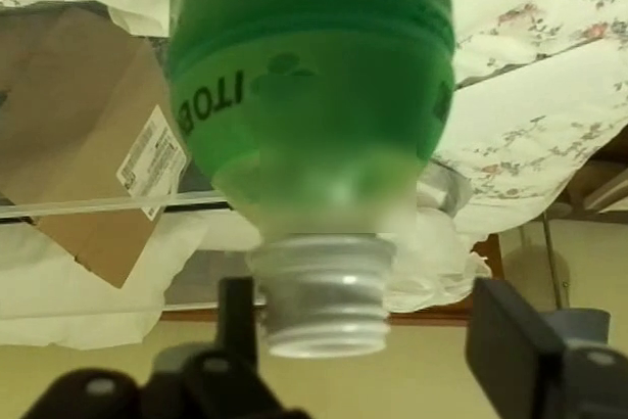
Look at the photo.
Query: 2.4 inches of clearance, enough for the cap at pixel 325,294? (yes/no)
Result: Yes
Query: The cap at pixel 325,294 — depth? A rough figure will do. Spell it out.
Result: Six inches
